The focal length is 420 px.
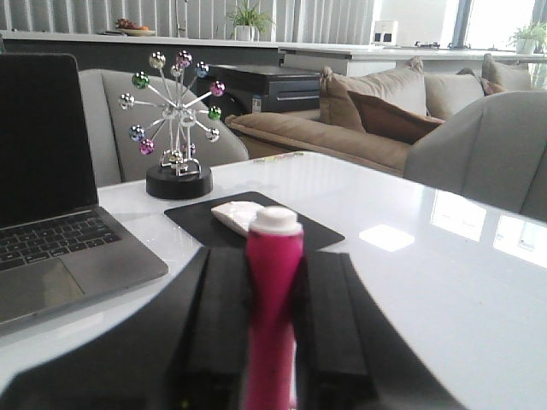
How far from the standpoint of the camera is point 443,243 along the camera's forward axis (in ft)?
1.789

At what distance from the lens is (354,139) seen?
1.402 metres

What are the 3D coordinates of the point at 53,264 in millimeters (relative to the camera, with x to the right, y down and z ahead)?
(-226, 80, 433)

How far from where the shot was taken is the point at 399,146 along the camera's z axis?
132.5 centimetres

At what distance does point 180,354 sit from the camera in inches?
2.89

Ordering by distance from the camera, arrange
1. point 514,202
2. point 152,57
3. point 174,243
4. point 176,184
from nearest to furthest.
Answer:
point 174,243 < point 152,57 < point 176,184 < point 514,202

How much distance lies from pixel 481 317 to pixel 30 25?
12.245 ft

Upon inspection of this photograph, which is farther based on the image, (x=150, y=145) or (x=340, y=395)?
(x=150, y=145)

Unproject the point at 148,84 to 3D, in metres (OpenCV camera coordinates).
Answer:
(-0.174, -0.140, 0.583)

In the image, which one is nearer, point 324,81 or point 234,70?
point 324,81

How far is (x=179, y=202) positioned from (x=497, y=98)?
0.761 metres

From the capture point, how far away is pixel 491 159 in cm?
94.0

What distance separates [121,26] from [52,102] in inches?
115.89

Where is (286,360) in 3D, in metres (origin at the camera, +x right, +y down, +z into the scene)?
(0.003, 0.046, 0.112)

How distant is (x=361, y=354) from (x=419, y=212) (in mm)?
606

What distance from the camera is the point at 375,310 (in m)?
0.092

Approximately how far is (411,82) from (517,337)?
1.930 metres

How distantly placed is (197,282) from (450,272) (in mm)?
444

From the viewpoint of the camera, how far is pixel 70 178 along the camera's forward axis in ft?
1.816

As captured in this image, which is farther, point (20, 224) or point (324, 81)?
point (324, 81)

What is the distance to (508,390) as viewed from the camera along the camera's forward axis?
12.47 inches

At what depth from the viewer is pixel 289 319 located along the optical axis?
4.30 inches

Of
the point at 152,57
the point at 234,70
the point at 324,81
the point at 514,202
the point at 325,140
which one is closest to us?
the point at 152,57
